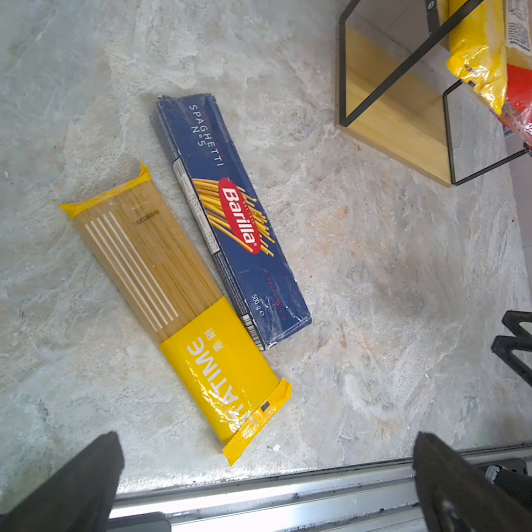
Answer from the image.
How far does the Barilla box at <224, 203> sit from the gripper fingertips?
[A] 10.5 inches
[B] 7.1 inches
A
Given the gripper's current pointing direction, how far ahead of the fingertips is the yellow pack at <140, 244>?
[A] 5.1 inches
[B] 3.2 inches
[C] 8.0 inches
C
For alignment with the yellow pack at <140, 244>, would you move the gripper left or right?
[A] left
[B] right
A
